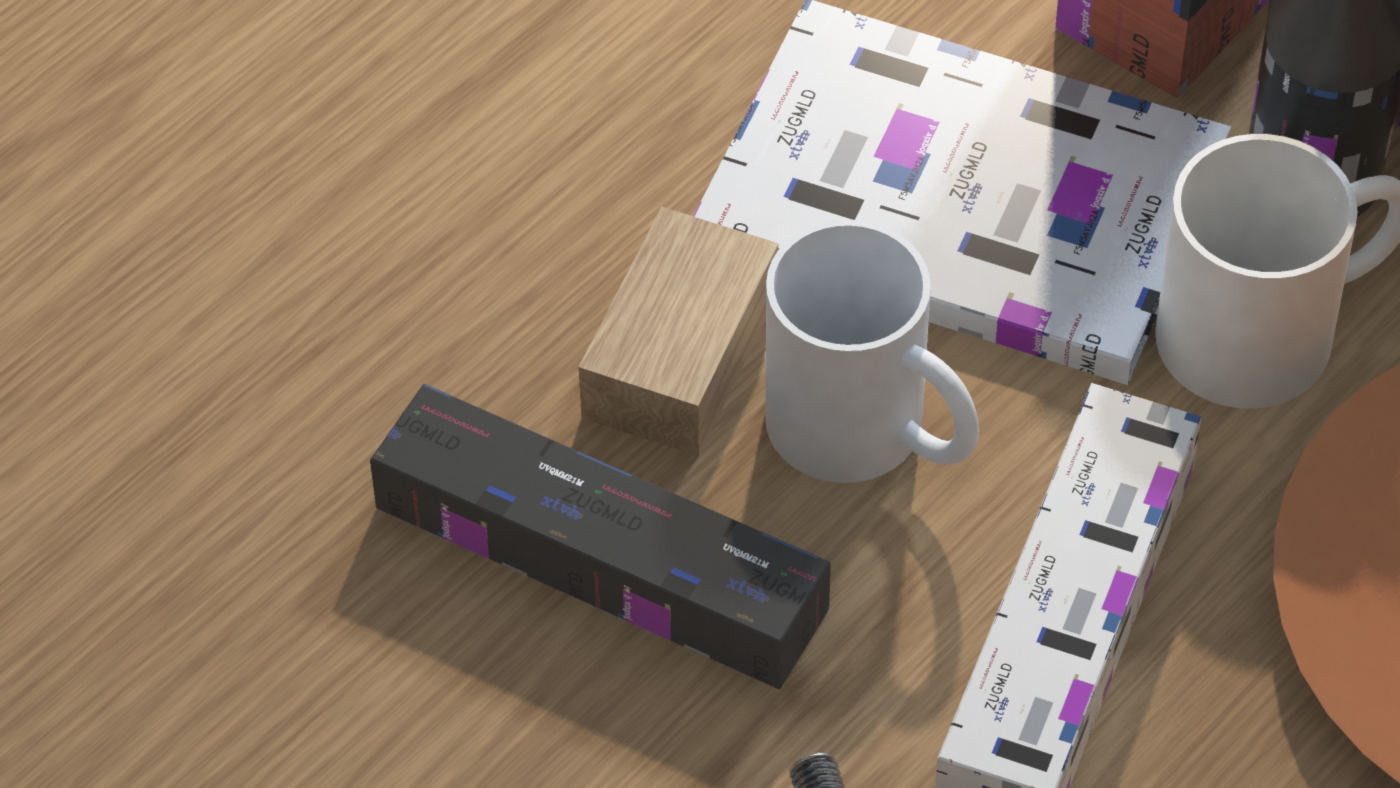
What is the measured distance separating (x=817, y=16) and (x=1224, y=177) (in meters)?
0.222

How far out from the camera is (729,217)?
5.913 feet

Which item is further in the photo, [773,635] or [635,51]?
[635,51]

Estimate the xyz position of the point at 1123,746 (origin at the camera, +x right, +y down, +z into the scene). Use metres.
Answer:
(0.170, 0.142, 1.666)

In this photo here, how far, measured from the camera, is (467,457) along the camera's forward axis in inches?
67.14

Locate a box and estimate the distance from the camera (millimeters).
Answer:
(602, 535), 1683 millimeters

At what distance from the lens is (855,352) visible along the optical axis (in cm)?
166.6

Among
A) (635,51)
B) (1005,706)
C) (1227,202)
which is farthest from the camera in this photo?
(635,51)

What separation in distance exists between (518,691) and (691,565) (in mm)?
88

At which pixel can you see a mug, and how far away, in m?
(1262, 228), 1.777 m

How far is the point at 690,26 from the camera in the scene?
1.888m

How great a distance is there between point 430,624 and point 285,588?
0.063 m

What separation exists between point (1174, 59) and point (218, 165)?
1.402ft

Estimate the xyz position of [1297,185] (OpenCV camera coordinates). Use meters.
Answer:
(0.252, -0.088, 1.746)

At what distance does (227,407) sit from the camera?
5.796 ft

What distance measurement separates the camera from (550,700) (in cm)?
168.1

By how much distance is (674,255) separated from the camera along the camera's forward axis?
1.765 metres

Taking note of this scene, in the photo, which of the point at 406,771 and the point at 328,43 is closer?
the point at 406,771

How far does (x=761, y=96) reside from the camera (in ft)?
6.042
